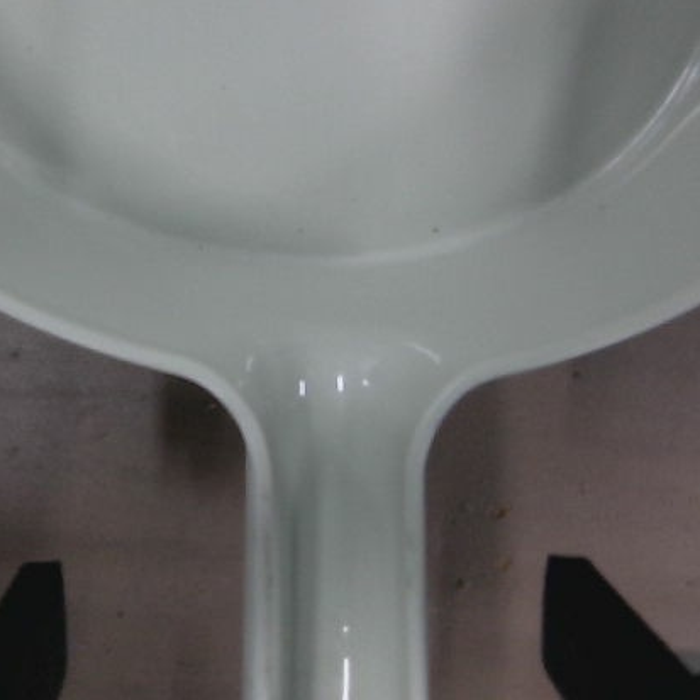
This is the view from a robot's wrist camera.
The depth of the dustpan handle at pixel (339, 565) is 5 in.
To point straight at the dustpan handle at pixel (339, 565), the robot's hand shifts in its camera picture up.
